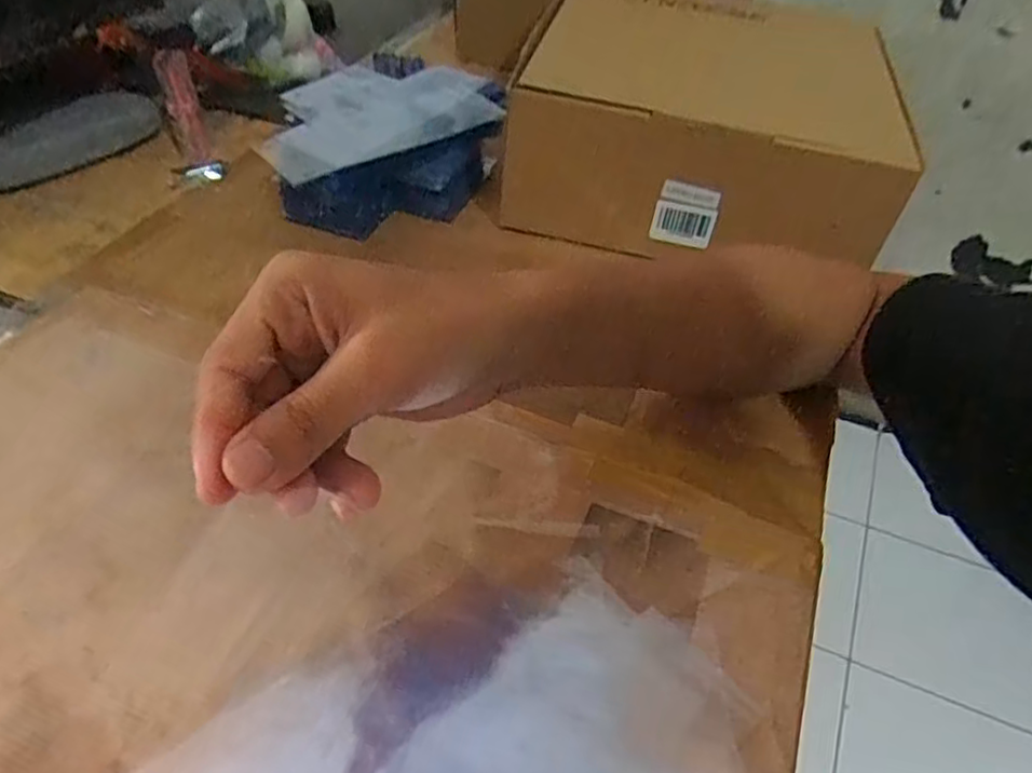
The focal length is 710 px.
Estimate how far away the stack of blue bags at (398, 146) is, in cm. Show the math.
Endpoints: (261, 152), (483, 154)
Physical size ≈ 16.8 cm
Size in pixels = sqrt((483 - 261)^2 + (154 - 152)^2) = 222 px
Distance = focal length * physical size / size in pixels = 710 * 16.8 / 222 = 53.7 cm
